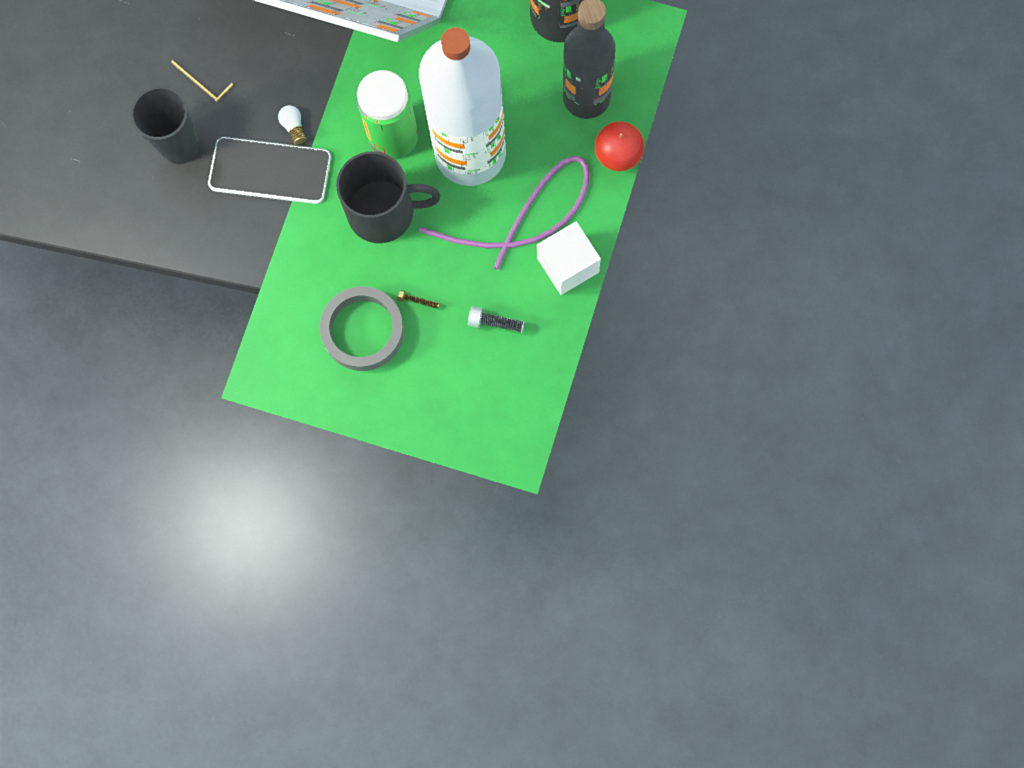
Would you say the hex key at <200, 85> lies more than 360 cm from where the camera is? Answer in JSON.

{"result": false}

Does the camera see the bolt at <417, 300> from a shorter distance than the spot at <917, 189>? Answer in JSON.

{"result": true}

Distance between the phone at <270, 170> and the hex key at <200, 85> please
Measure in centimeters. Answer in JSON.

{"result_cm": 15}

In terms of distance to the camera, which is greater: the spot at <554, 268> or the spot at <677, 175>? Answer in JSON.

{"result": "spot at <677, 175>"}

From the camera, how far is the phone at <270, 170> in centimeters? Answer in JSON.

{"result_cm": 187}

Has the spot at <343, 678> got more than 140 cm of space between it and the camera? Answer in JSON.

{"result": true}

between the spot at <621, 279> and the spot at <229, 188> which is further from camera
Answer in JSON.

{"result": "spot at <621, 279>"}

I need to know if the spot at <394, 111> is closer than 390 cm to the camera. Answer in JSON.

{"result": true}

